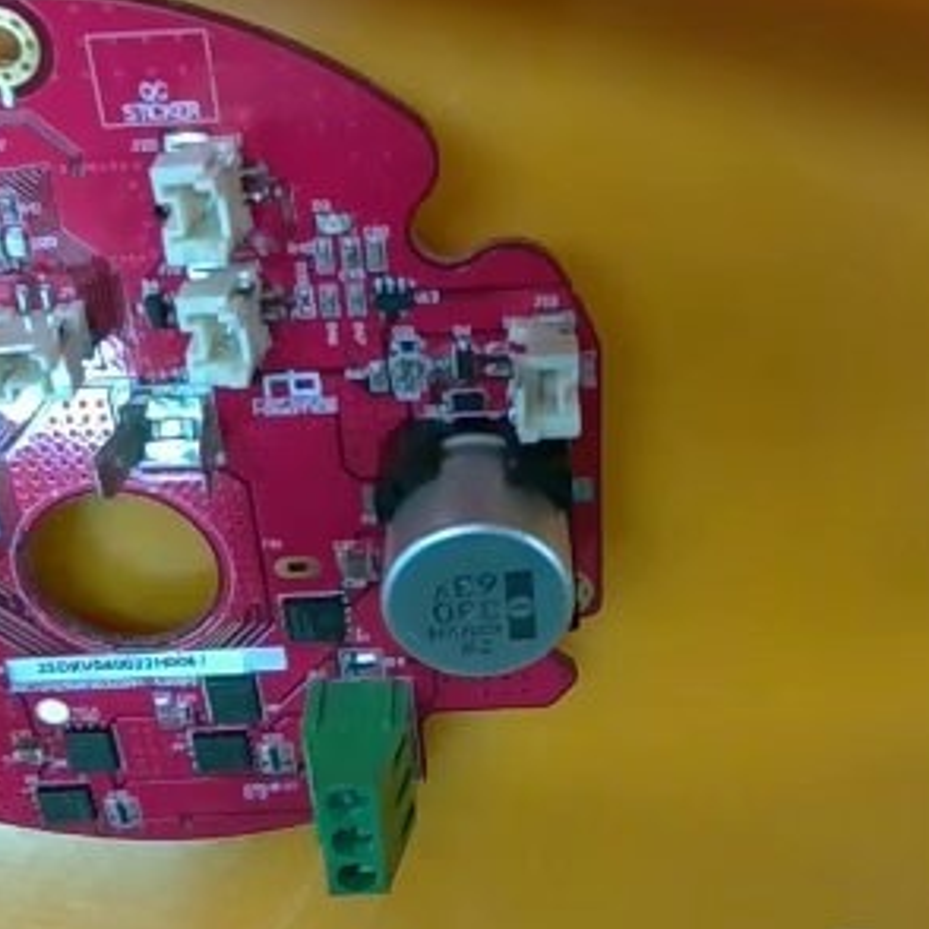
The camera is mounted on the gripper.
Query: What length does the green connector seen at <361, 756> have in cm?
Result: Maybe 2.1 centimeters.
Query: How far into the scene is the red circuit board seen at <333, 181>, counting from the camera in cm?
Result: Estimated at 10.0 centimeters.
